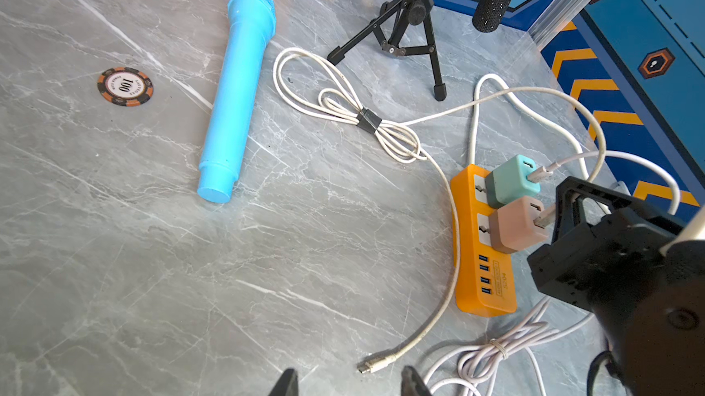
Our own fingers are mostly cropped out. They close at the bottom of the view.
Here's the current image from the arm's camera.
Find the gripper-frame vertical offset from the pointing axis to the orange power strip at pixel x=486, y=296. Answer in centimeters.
down by 8.8 cm

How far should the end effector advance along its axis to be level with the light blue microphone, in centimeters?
27.6 cm

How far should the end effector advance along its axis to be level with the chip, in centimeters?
20.8 cm

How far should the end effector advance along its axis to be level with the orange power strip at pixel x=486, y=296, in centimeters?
14.4 cm

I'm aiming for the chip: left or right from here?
left

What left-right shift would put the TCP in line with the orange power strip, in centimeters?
right by 13.0 cm

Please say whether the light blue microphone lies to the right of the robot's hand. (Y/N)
N

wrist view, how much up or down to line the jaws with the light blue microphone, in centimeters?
up by 14.6 cm

